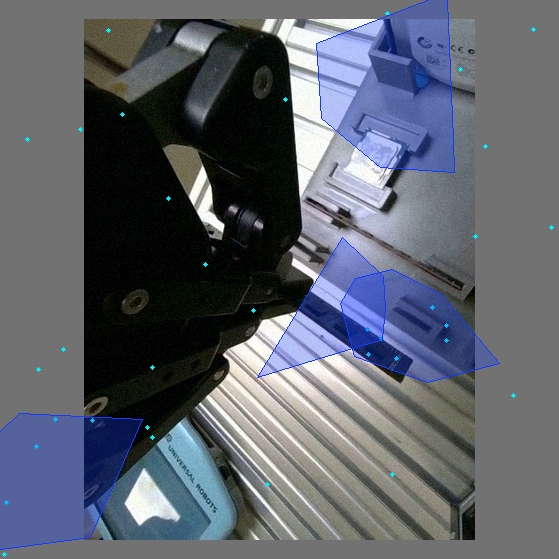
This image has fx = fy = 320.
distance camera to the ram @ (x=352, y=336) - 134 millimetres
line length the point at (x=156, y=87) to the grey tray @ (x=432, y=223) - 225 millimetres
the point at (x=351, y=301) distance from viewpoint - 278 millimetres
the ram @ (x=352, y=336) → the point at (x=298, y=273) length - 38 millimetres
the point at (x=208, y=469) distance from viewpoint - 314 millimetres
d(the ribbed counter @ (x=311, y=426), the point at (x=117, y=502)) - 276 millimetres
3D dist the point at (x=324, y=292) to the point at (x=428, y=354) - 98 millimetres
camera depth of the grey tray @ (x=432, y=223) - 240 millimetres
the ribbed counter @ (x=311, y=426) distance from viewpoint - 297 millimetres
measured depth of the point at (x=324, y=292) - 290 millimetres
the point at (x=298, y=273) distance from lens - 149 millimetres
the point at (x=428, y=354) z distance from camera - 248 millimetres
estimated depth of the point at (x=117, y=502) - 384 millimetres
